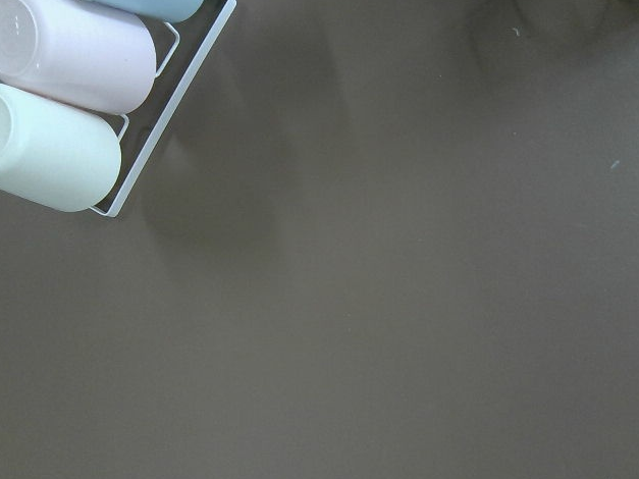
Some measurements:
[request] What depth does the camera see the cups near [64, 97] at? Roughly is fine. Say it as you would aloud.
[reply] Thirty-one centimetres
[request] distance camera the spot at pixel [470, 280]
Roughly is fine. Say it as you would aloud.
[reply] Thirty-eight centimetres
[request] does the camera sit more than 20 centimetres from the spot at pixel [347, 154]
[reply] Yes
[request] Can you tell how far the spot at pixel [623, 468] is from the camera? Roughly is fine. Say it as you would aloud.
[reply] Thirty-six centimetres
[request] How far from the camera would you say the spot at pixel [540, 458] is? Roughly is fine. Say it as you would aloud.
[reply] Thirty-seven centimetres
